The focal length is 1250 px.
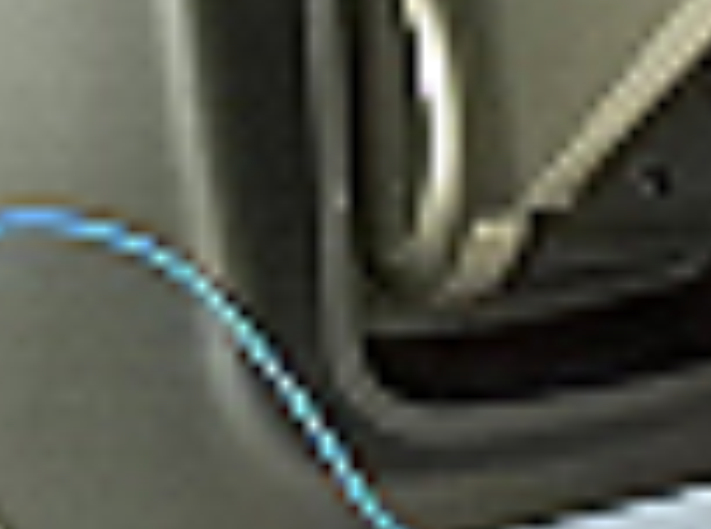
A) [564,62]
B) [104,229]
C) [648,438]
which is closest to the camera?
[564,62]

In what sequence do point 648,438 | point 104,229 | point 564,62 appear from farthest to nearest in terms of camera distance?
point 648,438 > point 104,229 > point 564,62

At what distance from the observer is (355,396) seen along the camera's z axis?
0.387 meters

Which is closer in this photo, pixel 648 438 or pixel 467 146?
pixel 467 146

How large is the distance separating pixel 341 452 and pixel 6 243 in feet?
0.420

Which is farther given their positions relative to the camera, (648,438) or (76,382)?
(648,438)

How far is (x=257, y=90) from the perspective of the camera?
1.229ft

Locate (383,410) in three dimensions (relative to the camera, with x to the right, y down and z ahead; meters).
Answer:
(0.008, 0.045, 0.393)

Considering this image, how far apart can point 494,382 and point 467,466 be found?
33mm

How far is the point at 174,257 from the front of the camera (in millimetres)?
387

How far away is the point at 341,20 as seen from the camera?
0.358 m

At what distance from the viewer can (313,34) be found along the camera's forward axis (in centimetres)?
35.5

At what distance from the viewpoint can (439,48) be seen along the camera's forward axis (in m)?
0.330

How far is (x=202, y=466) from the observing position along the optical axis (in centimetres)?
39.8

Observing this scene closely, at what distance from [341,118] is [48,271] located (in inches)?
3.92

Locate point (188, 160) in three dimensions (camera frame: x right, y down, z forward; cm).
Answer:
(-5.2, -3.3, 38.5)

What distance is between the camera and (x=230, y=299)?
1.289 ft

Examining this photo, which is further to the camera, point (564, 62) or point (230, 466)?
point (230, 466)

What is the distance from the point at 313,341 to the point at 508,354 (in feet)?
0.274

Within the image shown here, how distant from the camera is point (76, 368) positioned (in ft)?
1.244

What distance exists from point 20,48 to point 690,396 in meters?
0.252

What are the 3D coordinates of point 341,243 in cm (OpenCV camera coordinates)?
(-0.5, -0.6, 37.2)

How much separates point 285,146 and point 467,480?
0.457ft
